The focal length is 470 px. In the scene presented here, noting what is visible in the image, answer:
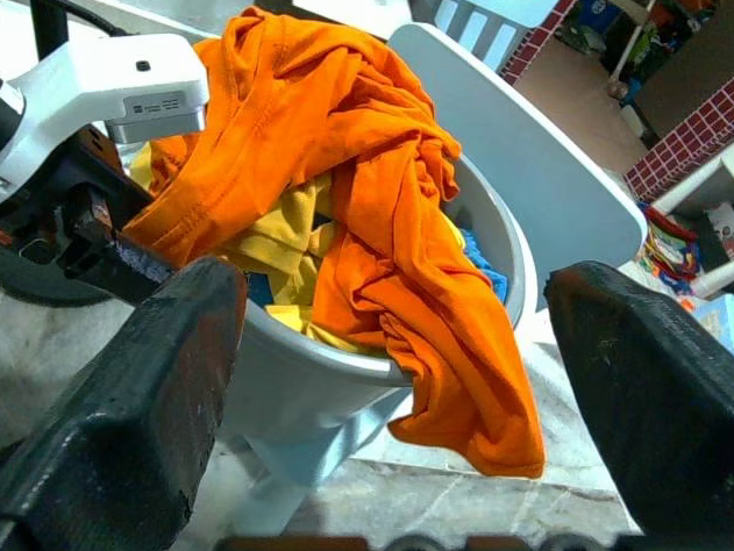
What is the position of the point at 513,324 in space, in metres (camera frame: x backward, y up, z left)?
(-0.394, -0.041, -0.122)

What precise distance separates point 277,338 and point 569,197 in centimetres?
37.9

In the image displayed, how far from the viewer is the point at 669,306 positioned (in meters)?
0.07

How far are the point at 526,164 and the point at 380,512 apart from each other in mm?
681

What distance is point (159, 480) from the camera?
0.06 meters

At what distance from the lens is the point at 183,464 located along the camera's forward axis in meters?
0.07

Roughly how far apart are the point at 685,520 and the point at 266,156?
0.30m

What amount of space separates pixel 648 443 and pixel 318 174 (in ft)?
1.08

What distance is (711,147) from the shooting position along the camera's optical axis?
69.08 inches

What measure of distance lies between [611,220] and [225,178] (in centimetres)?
40.3

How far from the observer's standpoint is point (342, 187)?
381mm

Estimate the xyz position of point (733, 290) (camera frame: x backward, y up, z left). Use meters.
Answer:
(-1.858, -0.057, -1.437)

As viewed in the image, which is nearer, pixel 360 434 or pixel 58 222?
pixel 58 222

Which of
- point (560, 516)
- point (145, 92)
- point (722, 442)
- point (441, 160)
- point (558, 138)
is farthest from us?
point (560, 516)

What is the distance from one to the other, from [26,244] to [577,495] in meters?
1.17

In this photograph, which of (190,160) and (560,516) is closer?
(190,160)

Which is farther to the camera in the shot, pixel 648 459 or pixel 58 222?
pixel 58 222

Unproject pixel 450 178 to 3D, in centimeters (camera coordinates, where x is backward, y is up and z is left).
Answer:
(-44.3, 9.1, -7.8)

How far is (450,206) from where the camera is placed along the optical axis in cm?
52.9

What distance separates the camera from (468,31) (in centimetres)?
129.6

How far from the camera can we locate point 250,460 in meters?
0.84

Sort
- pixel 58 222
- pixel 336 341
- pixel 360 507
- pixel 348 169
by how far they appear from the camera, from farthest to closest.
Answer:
1. pixel 360 507
2. pixel 348 169
3. pixel 336 341
4. pixel 58 222

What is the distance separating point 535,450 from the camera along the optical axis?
30.0 centimetres
